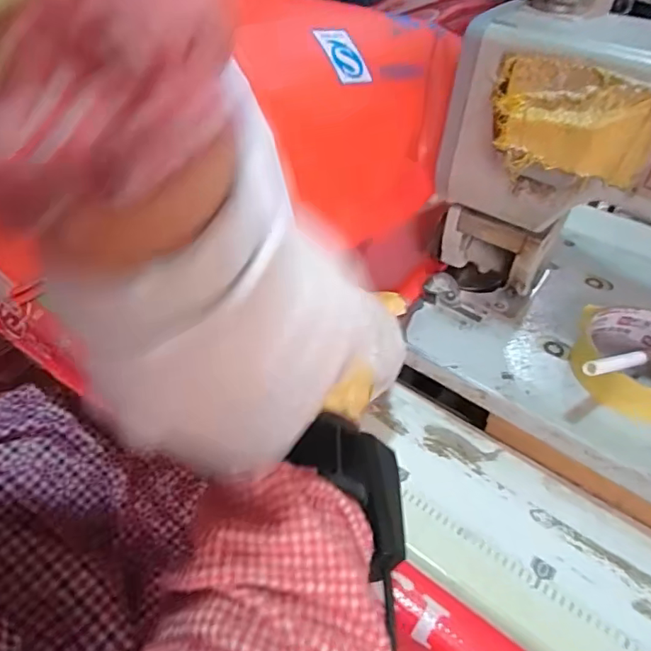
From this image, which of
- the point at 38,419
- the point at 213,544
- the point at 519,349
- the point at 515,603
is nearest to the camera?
the point at 213,544

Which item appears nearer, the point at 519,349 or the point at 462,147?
the point at 462,147

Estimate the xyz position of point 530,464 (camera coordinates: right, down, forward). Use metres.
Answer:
(0.147, 0.098, 0.372)

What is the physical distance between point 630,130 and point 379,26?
17.2 cm

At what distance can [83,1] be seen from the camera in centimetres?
7.1

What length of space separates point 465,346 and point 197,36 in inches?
12.69

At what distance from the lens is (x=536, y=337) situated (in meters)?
0.390

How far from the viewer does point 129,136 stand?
0.081 m

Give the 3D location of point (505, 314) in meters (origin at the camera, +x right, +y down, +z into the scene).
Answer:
(0.141, -0.009, 0.403)

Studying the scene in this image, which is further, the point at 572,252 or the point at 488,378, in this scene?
the point at 572,252

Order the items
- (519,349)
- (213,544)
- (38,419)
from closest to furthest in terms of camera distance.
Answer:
(213,544) < (519,349) < (38,419)

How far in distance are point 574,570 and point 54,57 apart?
1.211 ft

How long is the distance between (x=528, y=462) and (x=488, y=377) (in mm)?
72

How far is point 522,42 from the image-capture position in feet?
0.912

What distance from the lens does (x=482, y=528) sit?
0.337 metres

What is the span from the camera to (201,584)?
0.594 ft

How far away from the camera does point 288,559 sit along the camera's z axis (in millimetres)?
186

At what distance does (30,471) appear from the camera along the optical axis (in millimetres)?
446

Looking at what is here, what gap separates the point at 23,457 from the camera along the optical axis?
444 millimetres

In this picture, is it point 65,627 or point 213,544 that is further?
point 65,627

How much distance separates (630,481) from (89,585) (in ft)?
1.265

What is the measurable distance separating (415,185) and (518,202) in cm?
6.9

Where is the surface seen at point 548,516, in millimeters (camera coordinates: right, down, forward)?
(147, 125, 346)
